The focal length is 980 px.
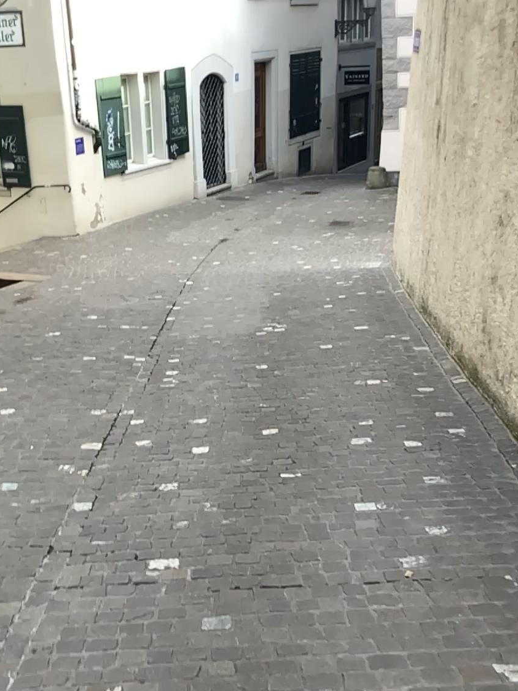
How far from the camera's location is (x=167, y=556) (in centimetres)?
390

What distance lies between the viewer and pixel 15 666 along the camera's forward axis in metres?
3.04

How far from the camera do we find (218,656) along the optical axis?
304cm

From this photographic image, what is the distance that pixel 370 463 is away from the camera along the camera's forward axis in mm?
4922

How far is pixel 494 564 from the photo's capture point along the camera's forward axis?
3.68 meters

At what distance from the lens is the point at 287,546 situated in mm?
3945

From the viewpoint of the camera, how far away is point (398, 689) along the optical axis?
9.17ft

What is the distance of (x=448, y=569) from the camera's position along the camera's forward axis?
3652mm

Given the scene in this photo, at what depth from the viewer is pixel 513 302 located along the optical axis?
501cm
